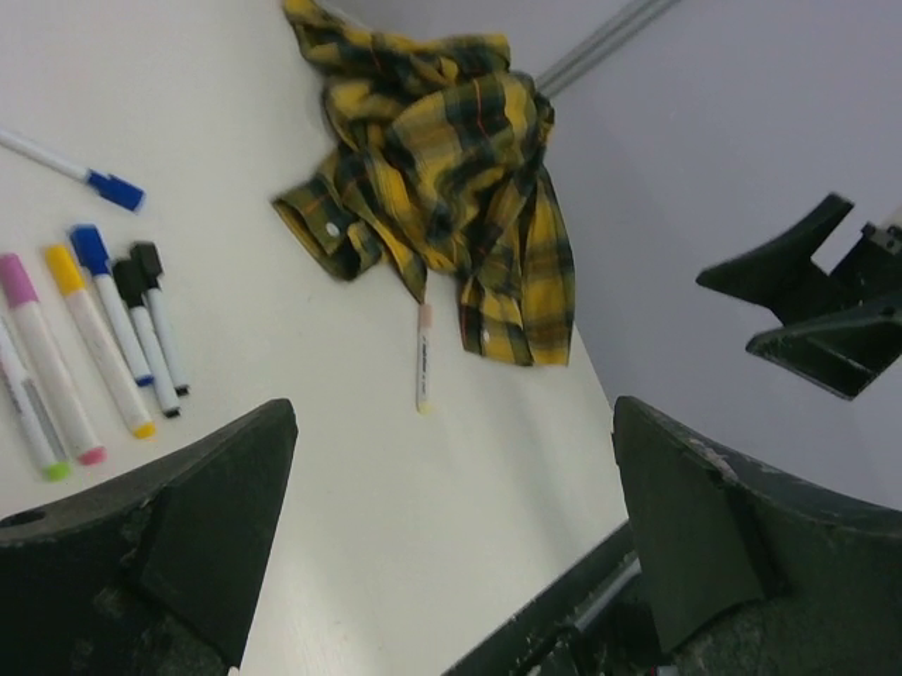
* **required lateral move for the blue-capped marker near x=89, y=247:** left
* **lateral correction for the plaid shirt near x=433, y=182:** left
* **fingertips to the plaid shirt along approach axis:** 37.0 cm
